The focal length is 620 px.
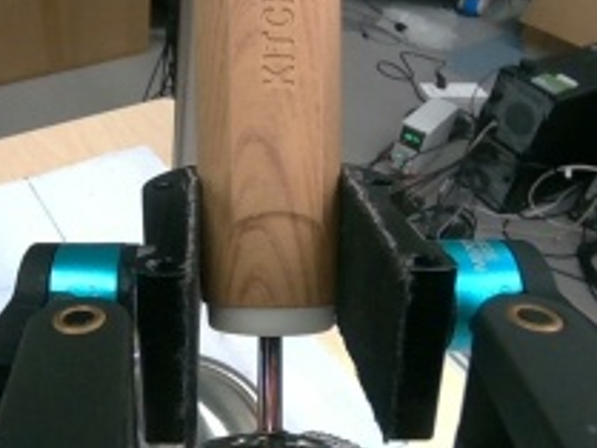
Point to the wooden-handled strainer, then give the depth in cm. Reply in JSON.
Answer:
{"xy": [264, 95], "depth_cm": 9.7}

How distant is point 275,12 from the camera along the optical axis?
0.097m

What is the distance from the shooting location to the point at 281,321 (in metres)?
0.098

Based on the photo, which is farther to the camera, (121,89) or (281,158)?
(121,89)

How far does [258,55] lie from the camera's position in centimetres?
9.7

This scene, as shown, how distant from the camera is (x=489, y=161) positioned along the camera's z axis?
1708mm

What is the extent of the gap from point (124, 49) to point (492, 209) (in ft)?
4.338

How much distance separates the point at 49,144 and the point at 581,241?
1.442 meters

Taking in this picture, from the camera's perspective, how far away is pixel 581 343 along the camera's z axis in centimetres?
6.9

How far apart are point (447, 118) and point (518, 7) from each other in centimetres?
146.5

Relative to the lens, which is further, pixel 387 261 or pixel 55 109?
pixel 55 109

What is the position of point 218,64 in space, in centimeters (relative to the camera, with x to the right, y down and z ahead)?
(-1.3, -2.6, 9.8)

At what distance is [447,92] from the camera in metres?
2.169

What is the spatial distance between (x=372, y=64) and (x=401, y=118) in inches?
14.38

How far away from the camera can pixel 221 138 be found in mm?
99

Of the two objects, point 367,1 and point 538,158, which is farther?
point 367,1

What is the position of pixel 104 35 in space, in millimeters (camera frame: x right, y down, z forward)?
(-667, -650, 2038)

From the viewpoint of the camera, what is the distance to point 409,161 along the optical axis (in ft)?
5.734
